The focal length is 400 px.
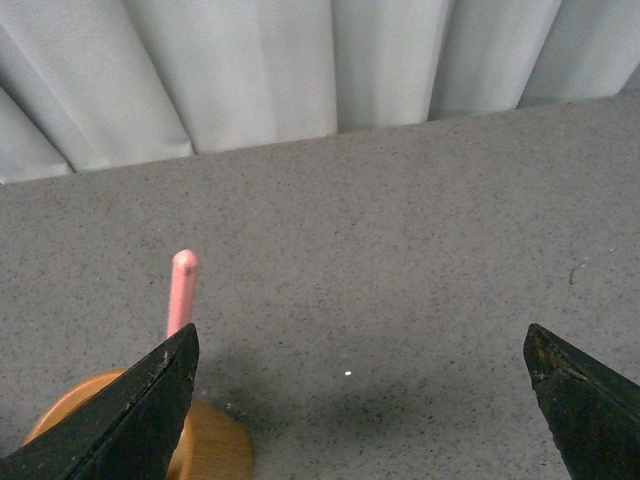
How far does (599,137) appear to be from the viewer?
17.23 inches

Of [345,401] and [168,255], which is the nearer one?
[345,401]

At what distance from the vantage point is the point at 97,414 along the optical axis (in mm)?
68

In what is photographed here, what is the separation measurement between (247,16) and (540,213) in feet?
1.071

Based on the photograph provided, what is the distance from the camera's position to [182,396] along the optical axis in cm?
9.0

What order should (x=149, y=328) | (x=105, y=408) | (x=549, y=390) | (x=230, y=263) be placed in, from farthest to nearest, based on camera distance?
(x=230, y=263) > (x=149, y=328) > (x=549, y=390) > (x=105, y=408)

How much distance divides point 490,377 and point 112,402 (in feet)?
0.993

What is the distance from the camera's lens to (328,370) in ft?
1.048

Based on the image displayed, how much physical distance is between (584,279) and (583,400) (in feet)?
1.061

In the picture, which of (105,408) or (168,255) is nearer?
(105,408)

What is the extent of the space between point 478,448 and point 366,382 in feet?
0.299

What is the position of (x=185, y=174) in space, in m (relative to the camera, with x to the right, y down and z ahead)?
(-0.150, -0.078, 0.440)

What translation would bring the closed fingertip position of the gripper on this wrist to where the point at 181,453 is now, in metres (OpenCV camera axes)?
(-0.072, 0.073, 0.081)

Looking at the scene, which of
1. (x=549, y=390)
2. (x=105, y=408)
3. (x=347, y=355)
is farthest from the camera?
(x=347, y=355)

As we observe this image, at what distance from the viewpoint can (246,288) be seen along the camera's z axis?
363 millimetres

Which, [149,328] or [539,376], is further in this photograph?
[149,328]

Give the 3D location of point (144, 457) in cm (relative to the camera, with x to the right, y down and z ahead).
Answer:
(-3.4, 4.1, 7.5)

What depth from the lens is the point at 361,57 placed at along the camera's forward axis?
42.0cm

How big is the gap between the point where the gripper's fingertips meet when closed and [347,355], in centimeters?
23.5

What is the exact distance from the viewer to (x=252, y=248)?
38.5cm

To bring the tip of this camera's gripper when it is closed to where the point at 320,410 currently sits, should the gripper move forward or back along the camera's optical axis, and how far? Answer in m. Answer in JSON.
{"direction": "forward", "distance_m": 0.204}

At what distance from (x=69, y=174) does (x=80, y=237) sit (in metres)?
0.096

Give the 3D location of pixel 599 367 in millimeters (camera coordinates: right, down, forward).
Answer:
(58, 25, 81)

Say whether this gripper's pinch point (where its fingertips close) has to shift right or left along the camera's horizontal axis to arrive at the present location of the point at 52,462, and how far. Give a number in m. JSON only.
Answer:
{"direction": "left", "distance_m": 0.048}

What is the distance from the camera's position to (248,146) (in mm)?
466

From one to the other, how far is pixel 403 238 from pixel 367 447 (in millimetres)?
185

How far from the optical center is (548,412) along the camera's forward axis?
0.297 ft
